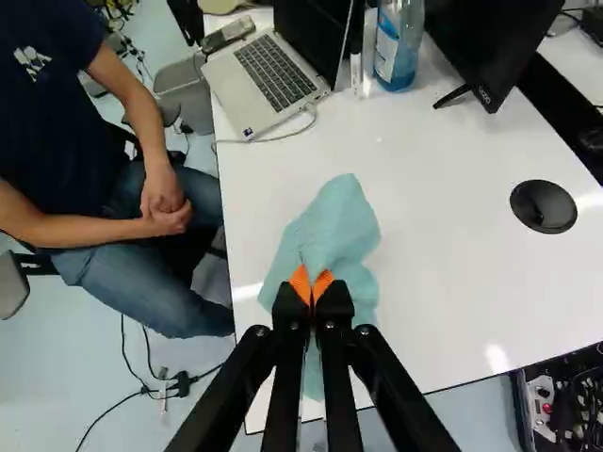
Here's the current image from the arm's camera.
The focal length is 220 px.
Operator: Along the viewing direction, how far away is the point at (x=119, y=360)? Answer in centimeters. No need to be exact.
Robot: 120 centimeters
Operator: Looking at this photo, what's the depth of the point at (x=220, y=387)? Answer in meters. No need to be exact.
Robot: 0.10 meters
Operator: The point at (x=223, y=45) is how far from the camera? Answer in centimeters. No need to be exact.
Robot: 61 centimeters
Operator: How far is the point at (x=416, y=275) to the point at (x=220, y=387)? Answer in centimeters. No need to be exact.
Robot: 31 centimeters
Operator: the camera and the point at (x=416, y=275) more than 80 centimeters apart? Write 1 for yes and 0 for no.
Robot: 0
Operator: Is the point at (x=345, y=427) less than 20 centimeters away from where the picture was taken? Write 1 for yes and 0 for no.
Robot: 1
